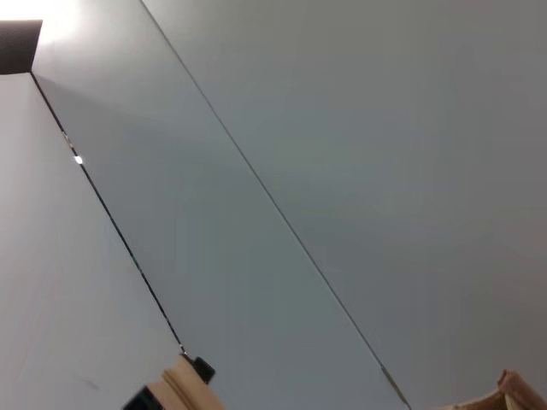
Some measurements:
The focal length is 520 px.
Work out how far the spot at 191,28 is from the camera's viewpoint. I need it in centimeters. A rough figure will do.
Approx. 71 cm
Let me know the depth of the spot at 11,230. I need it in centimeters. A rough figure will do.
Approx. 91 cm
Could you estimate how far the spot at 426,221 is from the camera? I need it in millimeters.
Approx. 536 mm
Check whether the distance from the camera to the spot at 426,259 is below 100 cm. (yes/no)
Yes
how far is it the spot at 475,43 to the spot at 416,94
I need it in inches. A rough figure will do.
Approx. 3 in
